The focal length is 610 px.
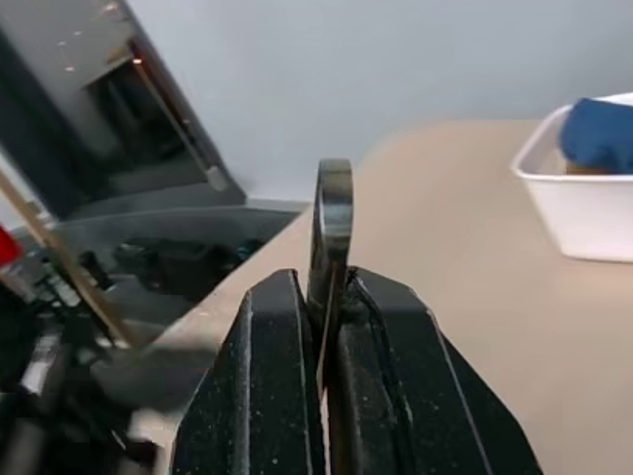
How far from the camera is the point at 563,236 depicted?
472mm

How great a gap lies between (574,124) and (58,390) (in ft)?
1.233

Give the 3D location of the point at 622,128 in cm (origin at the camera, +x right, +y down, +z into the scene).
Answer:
(19.3, -6.9, 40.5)

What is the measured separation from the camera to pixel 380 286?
0.083 metres

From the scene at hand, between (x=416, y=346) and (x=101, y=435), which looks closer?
(x=416, y=346)

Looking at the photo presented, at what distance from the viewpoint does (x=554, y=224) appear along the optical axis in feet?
1.536

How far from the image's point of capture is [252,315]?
7.5cm

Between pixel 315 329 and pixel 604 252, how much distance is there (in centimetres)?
43.2

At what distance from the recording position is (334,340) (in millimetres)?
78

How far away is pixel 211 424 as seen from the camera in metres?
0.064

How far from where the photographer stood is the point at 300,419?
0.061 meters

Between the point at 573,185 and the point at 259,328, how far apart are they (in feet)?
1.320

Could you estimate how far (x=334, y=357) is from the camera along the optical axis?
0.076 m

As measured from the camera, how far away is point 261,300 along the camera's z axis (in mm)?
80

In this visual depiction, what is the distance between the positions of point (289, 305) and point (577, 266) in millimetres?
452

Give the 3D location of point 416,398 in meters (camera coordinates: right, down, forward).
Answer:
(0.010, 0.017, 0.065)

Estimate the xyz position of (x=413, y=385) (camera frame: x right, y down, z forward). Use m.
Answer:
(0.010, 0.016, 0.066)

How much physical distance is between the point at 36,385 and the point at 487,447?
0.165 m

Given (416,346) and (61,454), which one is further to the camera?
(61,454)
